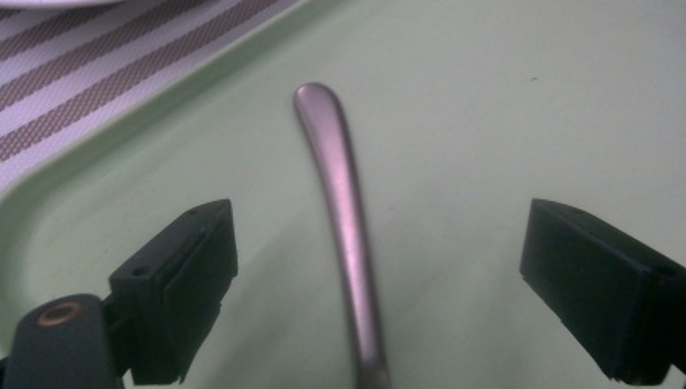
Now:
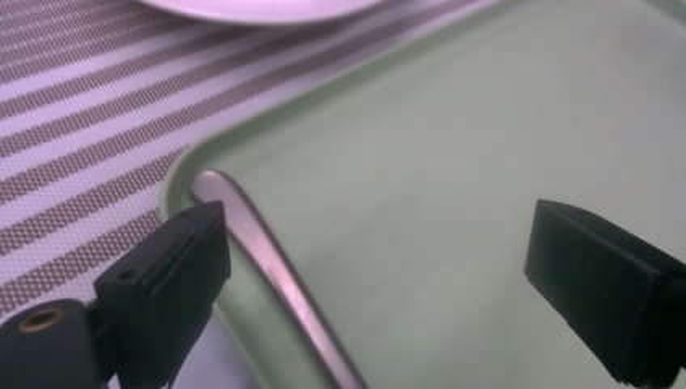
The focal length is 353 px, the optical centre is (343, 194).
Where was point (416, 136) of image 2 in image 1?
[321, 129]
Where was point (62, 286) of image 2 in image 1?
out of view
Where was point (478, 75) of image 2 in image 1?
[408, 31]
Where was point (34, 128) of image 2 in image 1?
out of view
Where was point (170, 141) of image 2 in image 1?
[5, 174]
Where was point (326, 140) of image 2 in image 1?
[202, 149]
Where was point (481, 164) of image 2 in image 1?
[405, 156]
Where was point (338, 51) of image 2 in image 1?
[226, 20]
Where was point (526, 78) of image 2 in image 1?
[473, 27]
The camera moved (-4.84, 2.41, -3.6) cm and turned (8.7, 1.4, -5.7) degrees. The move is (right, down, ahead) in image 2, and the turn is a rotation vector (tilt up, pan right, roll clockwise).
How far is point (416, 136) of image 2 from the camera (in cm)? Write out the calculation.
Same point in image 1: (321, 129)
Lens distortion: small
Without the rotation = (321, 129) rotated by (-8.7, -1.4, 5.7) degrees = (317, 181)
Disparity in x = 317 - 416 = -99 px
Pixels from centre = 317 - 343 = -26 px
Depth = (focal length * move right - pixels from centre * move ahead) / disparity = (353 * (-4.84) - (-26) * (-3.6)) / (-99) = (-1708.52 - 93.6) / (-99) = -1802.12 / (-99) = 18.2 cm
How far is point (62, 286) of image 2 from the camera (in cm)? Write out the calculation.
Same point in image 1: out of view, so can't triangulate
Depth by eye ≈ 12.9 cm
